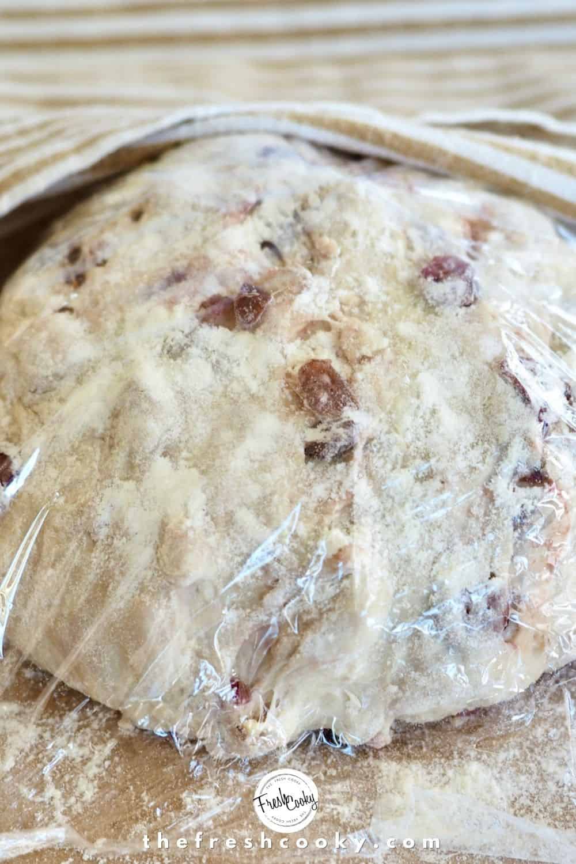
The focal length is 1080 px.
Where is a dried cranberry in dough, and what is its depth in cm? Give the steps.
Position in the image: (324, 389)
Edges: (303, 364), (343, 410)
Apparent size = √((343 − 303)² + (410 − 364)²) = 61 px
Real size ≈ 1.4 cm
Depth = focal length × real size ÷ apparent size = 1080 × 1.4 ÷ 61 = 24.8 cm
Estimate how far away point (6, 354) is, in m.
0.273
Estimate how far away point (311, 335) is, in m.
0.258
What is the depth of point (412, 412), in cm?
25.0
